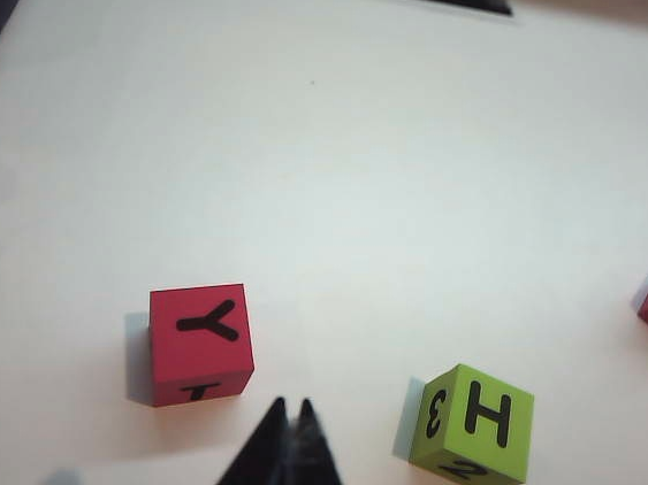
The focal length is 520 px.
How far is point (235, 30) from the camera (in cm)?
49.5
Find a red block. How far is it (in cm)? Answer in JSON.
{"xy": [200, 335], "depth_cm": 27.5}
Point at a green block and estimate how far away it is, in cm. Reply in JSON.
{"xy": [474, 422], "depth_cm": 29.6}
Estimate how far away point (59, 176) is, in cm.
35.8
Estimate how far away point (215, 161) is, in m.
0.40
